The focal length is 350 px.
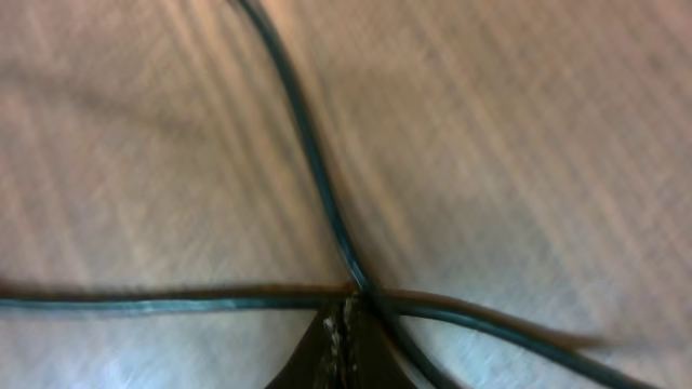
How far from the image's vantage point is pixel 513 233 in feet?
0.350

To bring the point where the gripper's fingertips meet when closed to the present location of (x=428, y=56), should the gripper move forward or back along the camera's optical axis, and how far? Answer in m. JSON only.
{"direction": "forward", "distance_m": 0.019}

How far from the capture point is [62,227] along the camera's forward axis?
0.105m

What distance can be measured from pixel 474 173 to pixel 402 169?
0.022 metres

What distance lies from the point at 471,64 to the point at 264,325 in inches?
4.10

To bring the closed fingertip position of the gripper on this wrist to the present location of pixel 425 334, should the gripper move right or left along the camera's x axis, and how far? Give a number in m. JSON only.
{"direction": "right", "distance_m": 0.024}

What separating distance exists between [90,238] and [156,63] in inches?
2.29

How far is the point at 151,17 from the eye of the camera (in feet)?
0.376

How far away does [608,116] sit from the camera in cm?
11.2

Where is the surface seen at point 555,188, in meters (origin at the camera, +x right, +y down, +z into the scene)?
(0.065, -0.002, 0.109)

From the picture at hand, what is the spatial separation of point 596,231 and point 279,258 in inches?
3.82

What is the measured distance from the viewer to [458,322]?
102 mm

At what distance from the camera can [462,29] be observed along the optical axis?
0.380 ft

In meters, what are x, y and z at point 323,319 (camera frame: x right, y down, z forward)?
(-0.005, 0.028, 0.080)

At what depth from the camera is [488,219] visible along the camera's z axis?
0.351ft

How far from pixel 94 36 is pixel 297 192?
8.5 cm

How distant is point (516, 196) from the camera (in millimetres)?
108

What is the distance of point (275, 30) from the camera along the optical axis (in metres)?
0.115

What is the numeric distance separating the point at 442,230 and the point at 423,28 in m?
0.067

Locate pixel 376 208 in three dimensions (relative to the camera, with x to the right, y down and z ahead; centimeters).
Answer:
(0.9, 0.4, 10.7)

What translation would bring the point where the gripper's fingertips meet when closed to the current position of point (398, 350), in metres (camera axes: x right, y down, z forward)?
(0.016, 0.011, 0.004)

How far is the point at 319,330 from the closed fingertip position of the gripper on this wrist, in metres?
0.022
